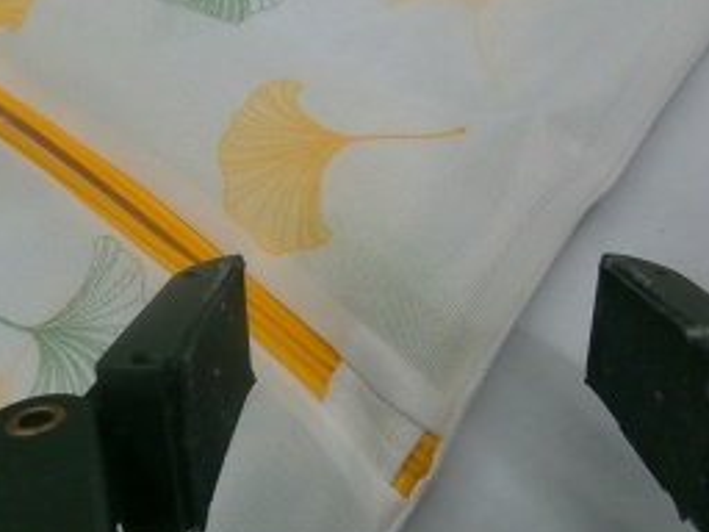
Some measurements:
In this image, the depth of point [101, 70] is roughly 204 mm.
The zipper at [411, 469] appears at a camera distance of 125 mm.
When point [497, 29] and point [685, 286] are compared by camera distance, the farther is point [497, 29].
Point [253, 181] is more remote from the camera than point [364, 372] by 29 mm.
